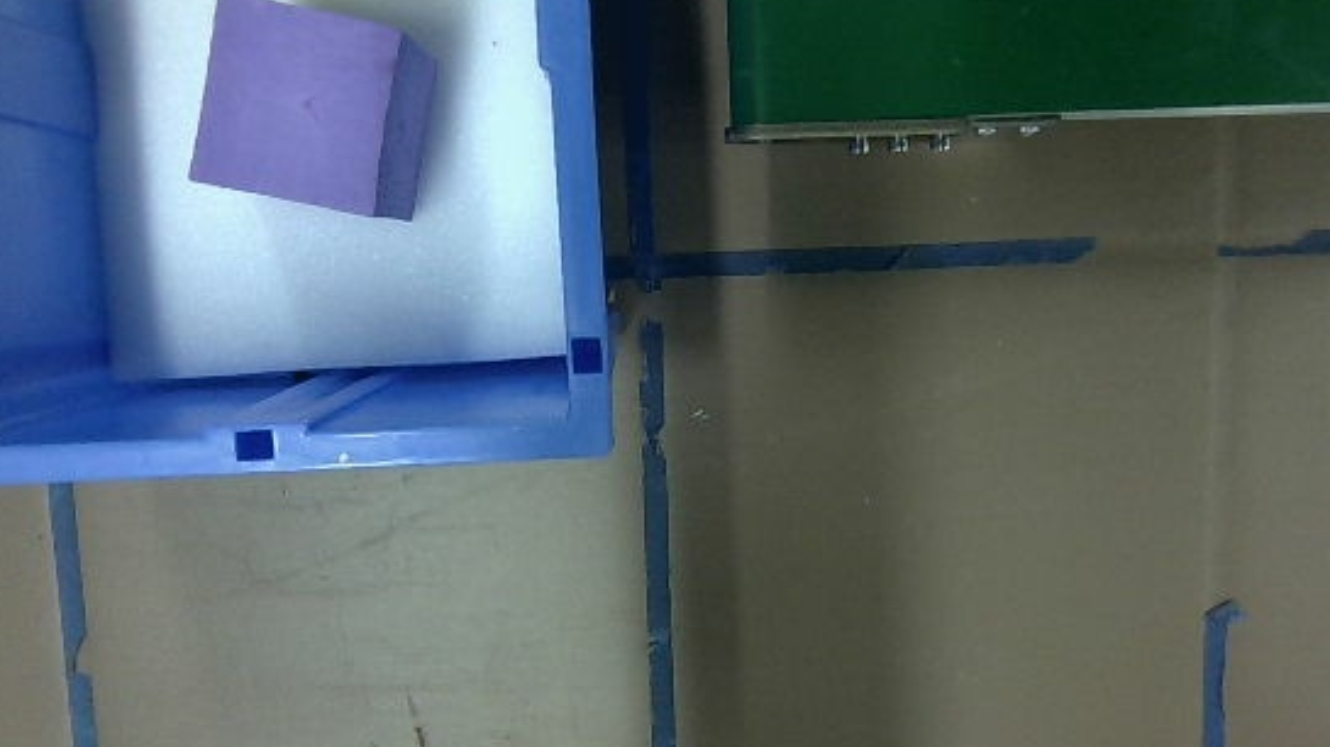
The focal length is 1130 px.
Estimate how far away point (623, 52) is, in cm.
44.4
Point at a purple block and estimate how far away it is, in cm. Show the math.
Location: (320, 93)
Edge pixels: (207, 84), (422, 129)
Size in the image = √((422 - 207)² + (129 - 84)²) = 220 px
Actual size ≈ 7.0 cm
Distance = focal length × actual size / size in the image = 1130 × 7.0 / 220 = 36.0 cm
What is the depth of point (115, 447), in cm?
32.0
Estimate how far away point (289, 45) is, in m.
0.353
